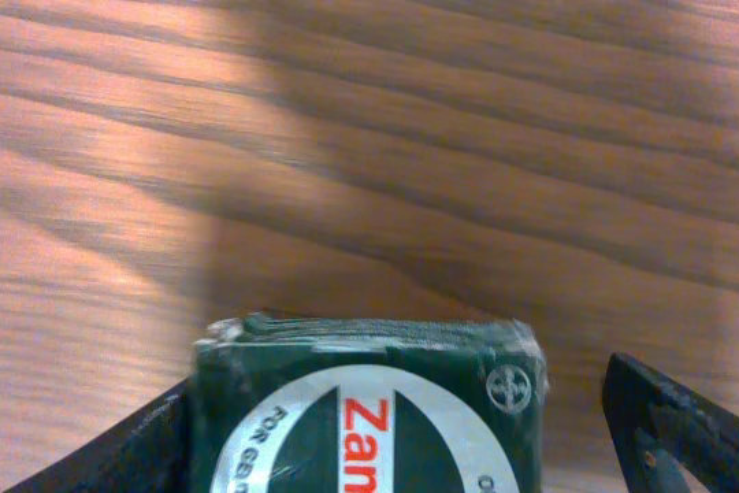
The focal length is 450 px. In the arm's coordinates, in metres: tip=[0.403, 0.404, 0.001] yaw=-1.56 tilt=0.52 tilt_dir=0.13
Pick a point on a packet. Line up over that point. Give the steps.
Packet: pixel (348, 406)
Where the gripper would land: (400, 407)
Gap right in the image ≈ -0.007 m
Gap up in the image ≈ 0.006 m
Image right, in the arm's axes = (cos(yaw), sin(yaw)) = (cos(-1.56), sin(-1.56)) = (0.011, -1.000)
Image up, in the arm's axes = (-sin(yaw), cos(yaw)) = (1.000, 0.011)
Move = gap right × image right + gap up × image up = -0.007 × (0.011, -1.000) + 0.006 × (1.000, 0.011) = (0.006, 0.007) m
Target = tip + move = (0.403, 0.404) + (0.006, 0.007) = (0.409, 0.411) m
Distance to move = √(0.006² + 0.007²) = 0.009 m
Lined up to begin with (within 0.02 m)? 0.009 < 0.02, so yes
